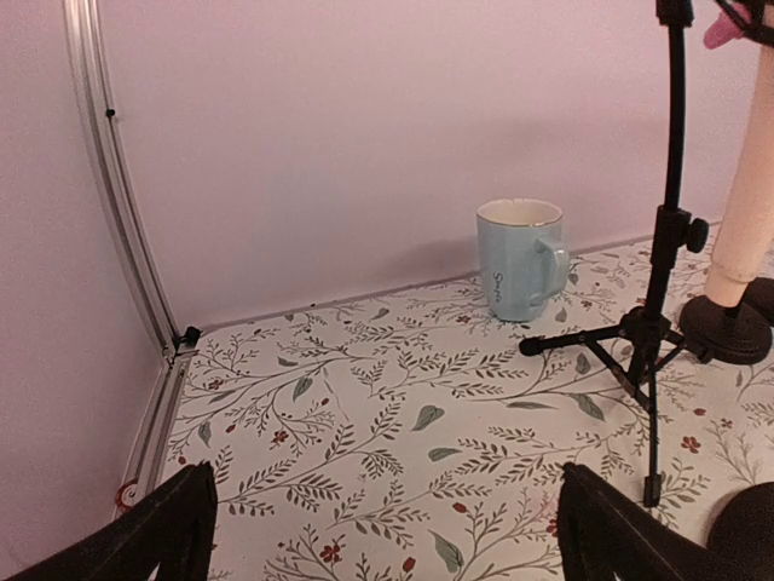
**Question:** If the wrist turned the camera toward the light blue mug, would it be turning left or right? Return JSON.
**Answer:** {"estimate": "right"}

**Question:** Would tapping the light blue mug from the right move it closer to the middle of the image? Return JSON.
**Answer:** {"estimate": "yes"}

